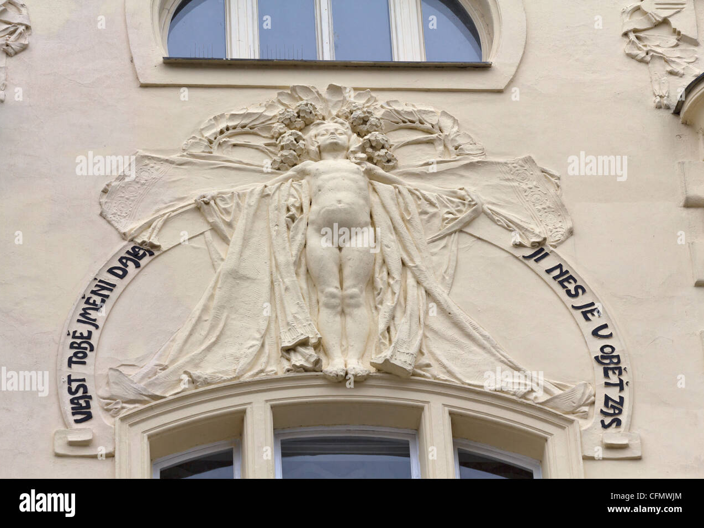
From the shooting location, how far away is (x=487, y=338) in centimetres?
1413

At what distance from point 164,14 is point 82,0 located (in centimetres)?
81

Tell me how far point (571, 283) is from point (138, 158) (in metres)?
3.82

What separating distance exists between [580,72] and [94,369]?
5312 mm

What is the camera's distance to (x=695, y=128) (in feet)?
50.8

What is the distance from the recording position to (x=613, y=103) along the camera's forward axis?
15674 millimetres

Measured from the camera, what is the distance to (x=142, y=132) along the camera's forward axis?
15069 mm

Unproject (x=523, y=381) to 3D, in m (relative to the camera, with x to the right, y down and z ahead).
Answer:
(1.38, 0.94, 13.94)

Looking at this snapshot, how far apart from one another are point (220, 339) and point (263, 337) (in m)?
0.35

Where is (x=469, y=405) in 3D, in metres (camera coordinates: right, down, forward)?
(0.93, 1.12, 13.81)

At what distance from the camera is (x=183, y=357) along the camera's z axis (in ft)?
45.4

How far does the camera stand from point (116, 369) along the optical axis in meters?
13.7

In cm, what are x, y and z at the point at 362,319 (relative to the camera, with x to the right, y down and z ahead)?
(8, 45, 1408)

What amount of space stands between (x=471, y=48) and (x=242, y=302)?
3919mm

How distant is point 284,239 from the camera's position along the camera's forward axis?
47.4ft

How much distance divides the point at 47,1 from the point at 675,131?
5788 millimetres

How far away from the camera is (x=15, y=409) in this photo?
13389 mm
